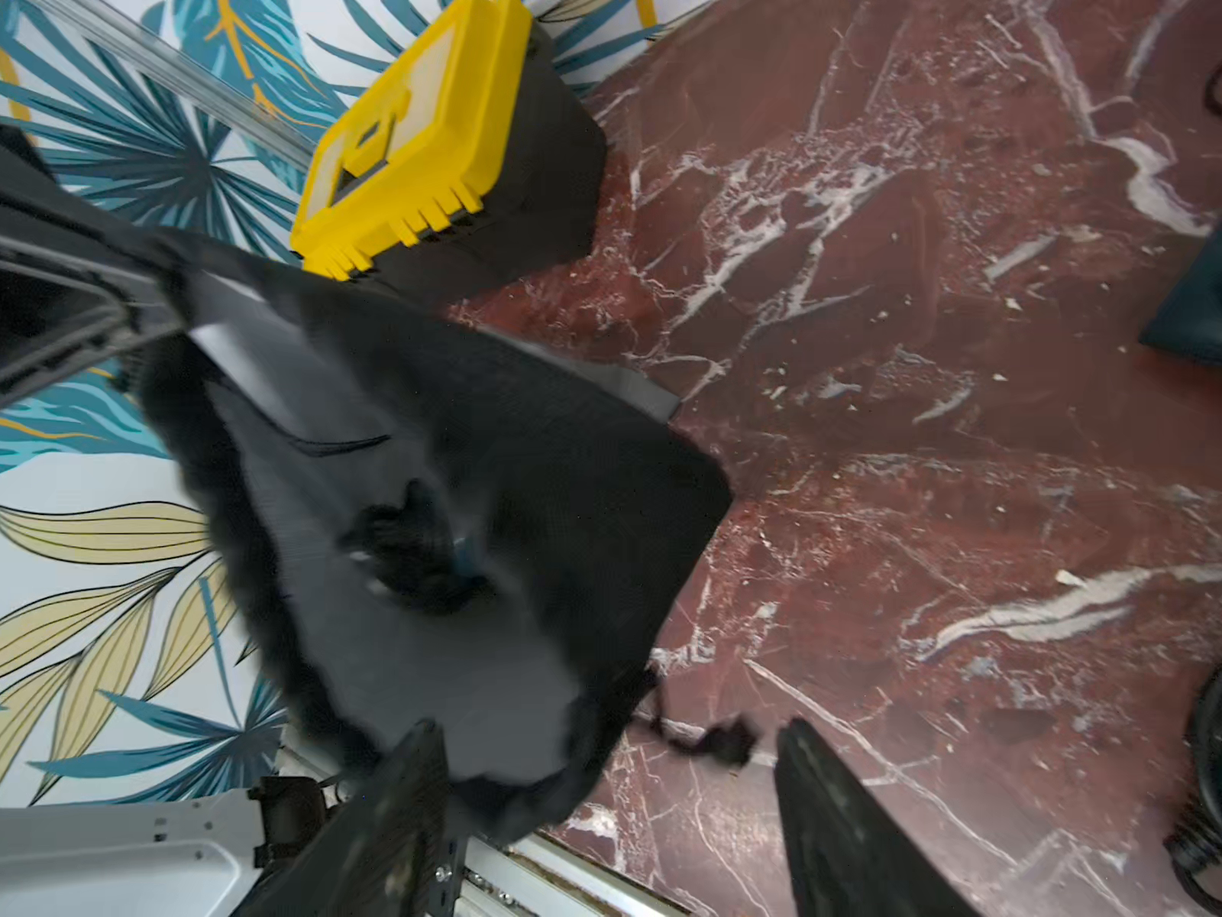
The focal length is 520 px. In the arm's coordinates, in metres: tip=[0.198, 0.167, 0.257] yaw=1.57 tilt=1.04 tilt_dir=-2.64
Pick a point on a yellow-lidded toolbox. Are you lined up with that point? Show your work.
Yellow-lidded toolbox: at (458, 166)
Spot straight below the gripper: (903, 704)
Error right in the image: about -0.217 m
Error up in the image: about 0.365 m
Image right, in the arm's axes = (cos(yaw), sin(yaw)) = (cos(1.57), sin(1.57)) = (0.001, 1.000)
Image up, in the arm's axes = (-sin(yaw), cos(yaw)) = (-1.000, 0.001)
Move = error right * image right + error up * image up = -0.217 * (0.001, 1.000) + 0.365 * (-1.000, 0.001) = (-0.365, -0.217) m
Target = tip + move = (0.198, 0.167) + (-0.365, -0.217) = (-0.167, -0.050) m
Length of the move = sqrt((-0.365)^2 + (-0.217)^2) = 0.425 m
Lined up (within 0.02 m)? 0.425 >= 0.02, so no
